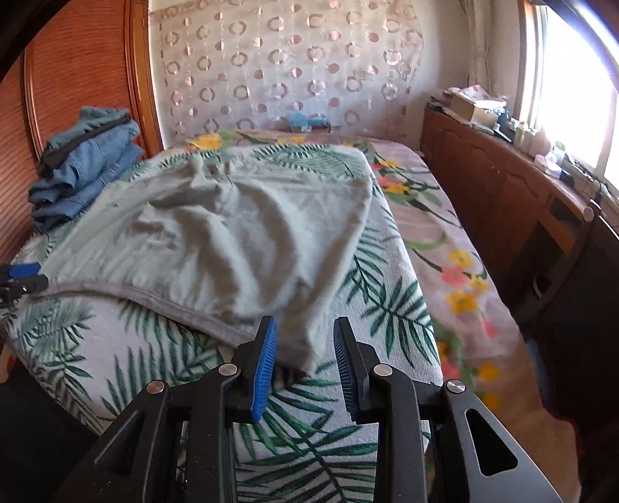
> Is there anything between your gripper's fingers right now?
No, the gripper is empty.
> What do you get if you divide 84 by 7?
Dividing 84 by 7 gives 12.
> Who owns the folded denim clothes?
I can't tell from the photo.
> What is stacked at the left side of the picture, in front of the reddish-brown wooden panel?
It is a stack of folded clothes, mostly blue denim.
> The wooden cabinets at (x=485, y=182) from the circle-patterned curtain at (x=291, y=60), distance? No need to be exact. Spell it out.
One hundred seventy-two centimetres
